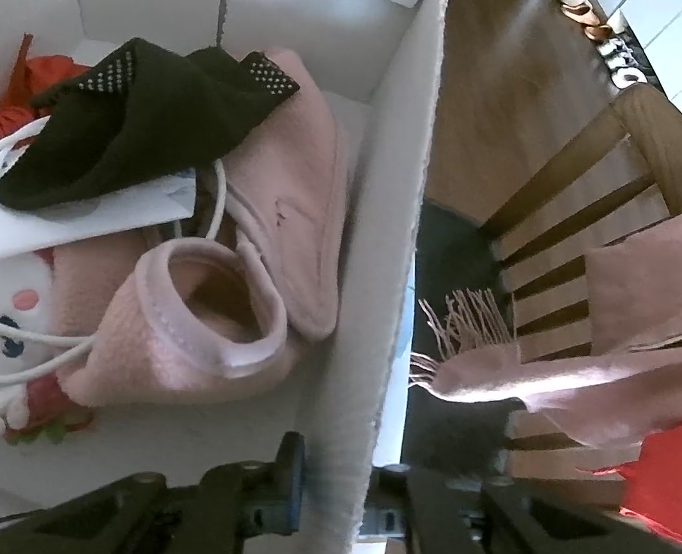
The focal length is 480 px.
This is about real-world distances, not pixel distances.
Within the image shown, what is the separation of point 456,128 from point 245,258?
1.334 meters

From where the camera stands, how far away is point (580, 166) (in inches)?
20.36

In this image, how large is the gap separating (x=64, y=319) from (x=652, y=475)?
0.400 meters

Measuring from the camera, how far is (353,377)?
0.125m

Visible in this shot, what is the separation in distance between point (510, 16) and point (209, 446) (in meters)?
2.142

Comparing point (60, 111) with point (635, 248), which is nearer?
point (60, 111)

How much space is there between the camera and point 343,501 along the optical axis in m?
0.097

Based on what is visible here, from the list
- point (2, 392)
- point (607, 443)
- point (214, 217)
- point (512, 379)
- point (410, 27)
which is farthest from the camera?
point (512, 379)

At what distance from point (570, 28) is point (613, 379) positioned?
86.85 inches

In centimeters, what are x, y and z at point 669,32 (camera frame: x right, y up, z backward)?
(146.1, 114.4, -153.0)

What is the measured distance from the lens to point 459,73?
57.85 inches

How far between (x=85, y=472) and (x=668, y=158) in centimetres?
55.0

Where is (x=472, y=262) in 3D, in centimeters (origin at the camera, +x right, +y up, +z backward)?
(18.4, 2.3, -65.0)

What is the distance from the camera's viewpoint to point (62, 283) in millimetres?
130

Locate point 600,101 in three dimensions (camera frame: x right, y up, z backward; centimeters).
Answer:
(109.3, 77.2, -169.6)

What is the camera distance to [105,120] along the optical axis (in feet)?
0.451

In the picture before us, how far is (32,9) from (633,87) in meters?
0.532

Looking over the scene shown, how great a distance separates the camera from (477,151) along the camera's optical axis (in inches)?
52.29

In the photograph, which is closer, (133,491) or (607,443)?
(133,491)

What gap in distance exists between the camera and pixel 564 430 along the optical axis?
0.444 meters

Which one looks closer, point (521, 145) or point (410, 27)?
point (410, 27)

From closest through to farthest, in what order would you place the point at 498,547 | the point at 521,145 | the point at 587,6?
the point at 498,547, the point at 521,145, the point at 587,6

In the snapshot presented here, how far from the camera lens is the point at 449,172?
126.3cm
